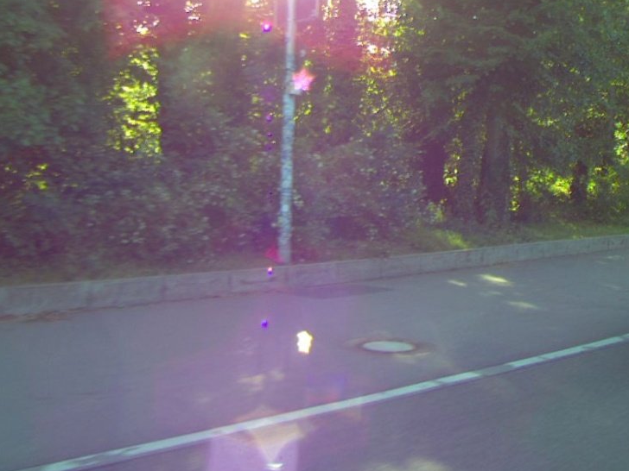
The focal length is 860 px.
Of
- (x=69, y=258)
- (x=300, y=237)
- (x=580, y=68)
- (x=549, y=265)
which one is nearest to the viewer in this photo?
(x=69, y=258)

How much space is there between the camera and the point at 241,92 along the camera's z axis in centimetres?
1572

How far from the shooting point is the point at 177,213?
11.1 metres

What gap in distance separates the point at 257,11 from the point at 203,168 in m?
4.65

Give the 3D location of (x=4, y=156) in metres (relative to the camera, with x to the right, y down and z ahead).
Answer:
(-3.51, -0.86, 9.48)

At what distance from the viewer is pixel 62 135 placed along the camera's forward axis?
11.0 metres

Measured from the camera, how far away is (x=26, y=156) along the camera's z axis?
10.7m

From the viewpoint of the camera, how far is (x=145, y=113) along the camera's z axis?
15.0m

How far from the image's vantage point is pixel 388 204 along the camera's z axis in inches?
542

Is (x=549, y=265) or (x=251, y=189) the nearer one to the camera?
(x=251, y=189)

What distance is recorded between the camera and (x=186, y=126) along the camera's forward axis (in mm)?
12058

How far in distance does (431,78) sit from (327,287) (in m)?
8.10

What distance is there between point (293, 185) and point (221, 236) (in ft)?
4.42

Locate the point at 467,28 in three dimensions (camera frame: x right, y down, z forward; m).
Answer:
(2.95, -3.87, 16.54)

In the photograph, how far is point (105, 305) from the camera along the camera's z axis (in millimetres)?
9749

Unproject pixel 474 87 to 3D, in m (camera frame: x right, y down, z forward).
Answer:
(3.29, -2.95, 17.76)

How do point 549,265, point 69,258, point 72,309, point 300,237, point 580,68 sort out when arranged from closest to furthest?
1. point 72,309
2. point 69,258
3. point 300,237
4. point 549,265
5. point 580,68

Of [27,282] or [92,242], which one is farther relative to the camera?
[92,242]

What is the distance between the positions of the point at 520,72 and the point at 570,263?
5.36m

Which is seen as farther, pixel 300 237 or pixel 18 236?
pixel 300 237

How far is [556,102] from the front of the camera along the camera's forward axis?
20.2 metres

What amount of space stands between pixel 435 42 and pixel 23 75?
9739 mm

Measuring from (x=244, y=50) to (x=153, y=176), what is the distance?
4.53 metres
